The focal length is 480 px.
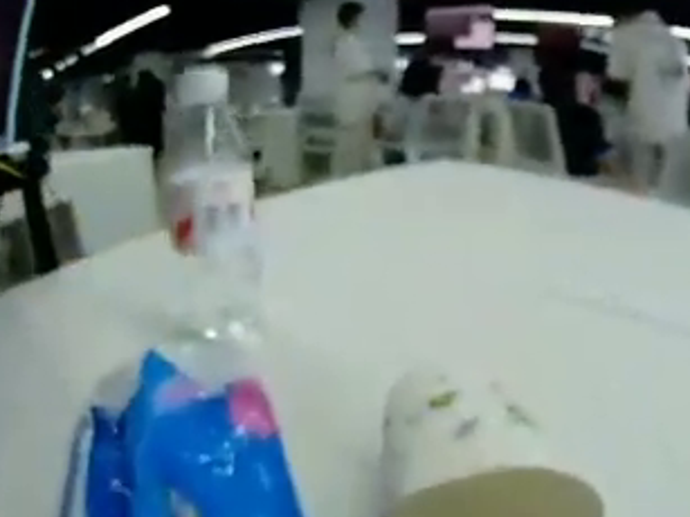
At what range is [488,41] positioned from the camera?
10.058 ft

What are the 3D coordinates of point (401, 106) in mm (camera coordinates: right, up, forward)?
(358, 1028, 3080)

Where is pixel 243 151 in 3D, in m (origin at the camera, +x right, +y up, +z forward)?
(-0.066, 0.070, 0.300)

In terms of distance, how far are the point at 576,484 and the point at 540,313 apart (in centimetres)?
24.6

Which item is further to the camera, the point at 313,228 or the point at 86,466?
the point at 313,228

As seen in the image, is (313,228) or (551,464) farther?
(313,228)

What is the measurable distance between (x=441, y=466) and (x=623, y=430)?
156 millimetres

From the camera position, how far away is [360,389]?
0.26 m

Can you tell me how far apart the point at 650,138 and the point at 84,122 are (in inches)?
216.84

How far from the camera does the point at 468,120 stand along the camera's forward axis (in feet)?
9.95

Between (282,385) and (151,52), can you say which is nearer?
(282,385)

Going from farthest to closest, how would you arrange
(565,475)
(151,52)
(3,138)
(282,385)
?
(151,52), (3,138), (282,385), (565,475)

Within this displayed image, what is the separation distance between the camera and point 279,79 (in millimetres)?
5528

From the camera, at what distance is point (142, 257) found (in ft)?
1.63

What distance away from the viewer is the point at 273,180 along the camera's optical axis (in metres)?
4.14

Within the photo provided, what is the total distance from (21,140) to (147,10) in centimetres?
568.3

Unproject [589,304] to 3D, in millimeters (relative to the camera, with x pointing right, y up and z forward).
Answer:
(199, -33, 351)

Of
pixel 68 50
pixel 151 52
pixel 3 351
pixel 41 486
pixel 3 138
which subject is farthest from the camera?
pixel 151 52

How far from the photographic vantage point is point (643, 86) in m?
1.91

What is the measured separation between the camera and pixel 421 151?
9.700 feet

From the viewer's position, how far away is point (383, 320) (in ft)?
1.11

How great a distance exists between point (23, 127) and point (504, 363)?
590 millimetres

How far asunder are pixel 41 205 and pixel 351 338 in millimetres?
583
